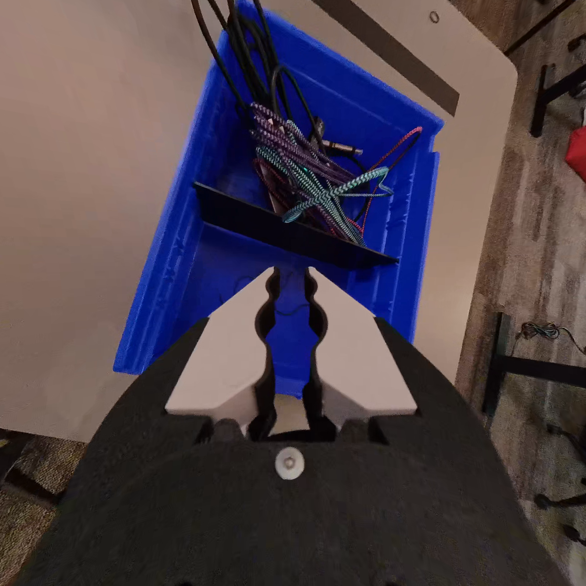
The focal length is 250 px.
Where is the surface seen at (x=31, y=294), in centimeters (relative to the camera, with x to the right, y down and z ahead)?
(-22.5, 0.1, 21.2)

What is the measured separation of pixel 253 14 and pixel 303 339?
0.950 feet

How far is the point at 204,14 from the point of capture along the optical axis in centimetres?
27.7

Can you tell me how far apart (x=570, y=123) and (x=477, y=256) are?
8.320 feet

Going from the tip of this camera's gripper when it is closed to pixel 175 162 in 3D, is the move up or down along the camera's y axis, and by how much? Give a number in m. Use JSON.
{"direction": "up", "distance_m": 0.122}

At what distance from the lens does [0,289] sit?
8.08 inches

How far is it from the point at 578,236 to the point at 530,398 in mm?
1214

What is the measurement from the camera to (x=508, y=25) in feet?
5.374

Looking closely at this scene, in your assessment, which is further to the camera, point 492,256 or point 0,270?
point 492,256

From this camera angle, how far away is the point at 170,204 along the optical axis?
0.160m

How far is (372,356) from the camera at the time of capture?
78 mm

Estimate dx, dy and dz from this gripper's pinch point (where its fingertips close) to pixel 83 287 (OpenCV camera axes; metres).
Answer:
(-0.192, 0.009, 0.072)

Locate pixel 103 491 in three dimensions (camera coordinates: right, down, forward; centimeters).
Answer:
(-3.7, 3.9, 4.8)

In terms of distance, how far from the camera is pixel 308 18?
0.322 m

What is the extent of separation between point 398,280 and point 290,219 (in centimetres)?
12.1

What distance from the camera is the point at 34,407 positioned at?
8.14 inches

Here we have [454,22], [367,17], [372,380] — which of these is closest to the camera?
[372,380]

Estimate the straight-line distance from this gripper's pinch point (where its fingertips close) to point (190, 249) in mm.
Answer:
126

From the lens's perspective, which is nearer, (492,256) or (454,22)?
(454,22)

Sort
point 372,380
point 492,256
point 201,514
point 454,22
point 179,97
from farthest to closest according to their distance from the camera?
point 492,256 → point 454,22 → point 179,97 → point 372,380 → point 201,514

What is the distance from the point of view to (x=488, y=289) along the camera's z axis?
1.403 meters

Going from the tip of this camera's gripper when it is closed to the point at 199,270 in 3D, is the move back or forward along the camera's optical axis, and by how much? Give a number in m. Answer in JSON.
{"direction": "forward", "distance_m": 0.102}

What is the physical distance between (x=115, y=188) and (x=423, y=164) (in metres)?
0.306

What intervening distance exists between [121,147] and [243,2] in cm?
16.2

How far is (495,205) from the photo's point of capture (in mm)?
1468

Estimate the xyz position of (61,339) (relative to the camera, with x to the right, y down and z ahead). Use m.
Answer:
(-0.204, 0.041, 0.216)
